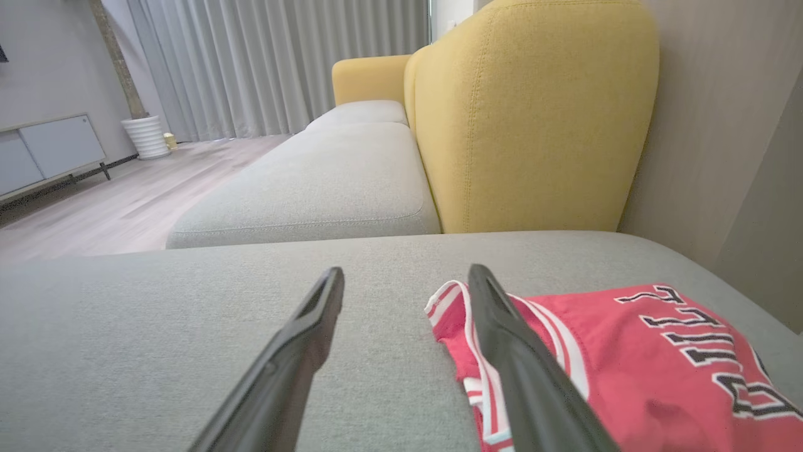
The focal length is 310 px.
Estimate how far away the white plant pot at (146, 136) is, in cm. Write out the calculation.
Actual span ≈ 27.3 cm
Opposite edges: (133, 141), (162, 132)
Apparent span = √((162 - 133)² + (141 - 132)²) = 30 px
Distance from the camera = focal length · actual span / apparent span = 310 · 27.3 / 30 = 282.1 cm
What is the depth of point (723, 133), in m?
0.375
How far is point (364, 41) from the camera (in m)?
3.186
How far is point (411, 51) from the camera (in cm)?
324.0
